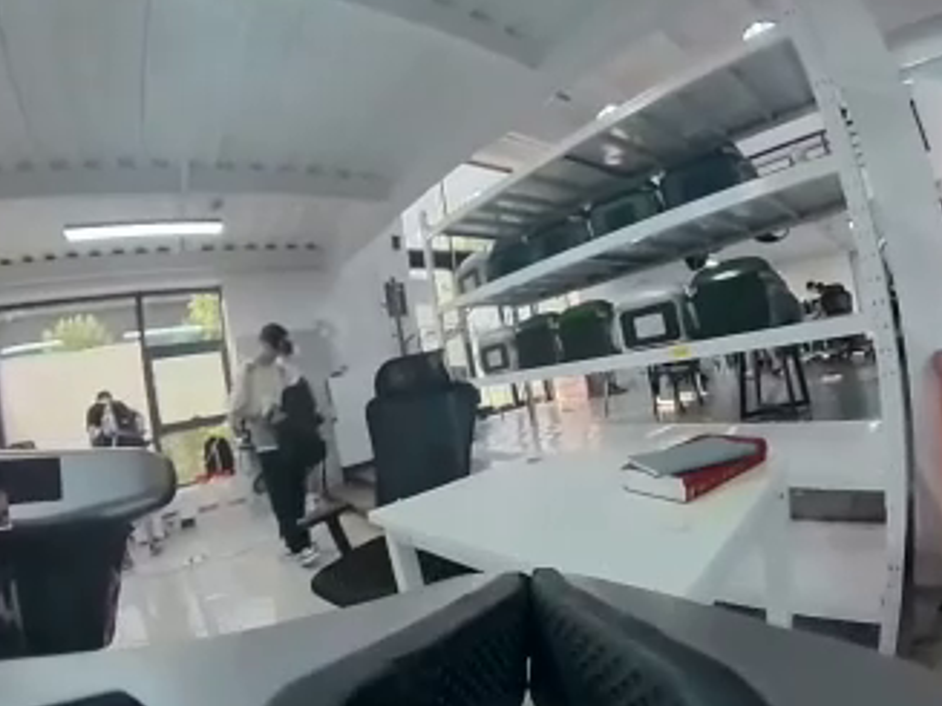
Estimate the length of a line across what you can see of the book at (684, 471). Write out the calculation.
Physical size ≈ 29.4 cm
Edges: (627, 489), (765, 446)
Apparent size = √((765 − 627)² + (489 − 446)²) = 145 px
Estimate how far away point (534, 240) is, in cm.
201.4
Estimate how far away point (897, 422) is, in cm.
95.6
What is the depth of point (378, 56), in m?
2.23
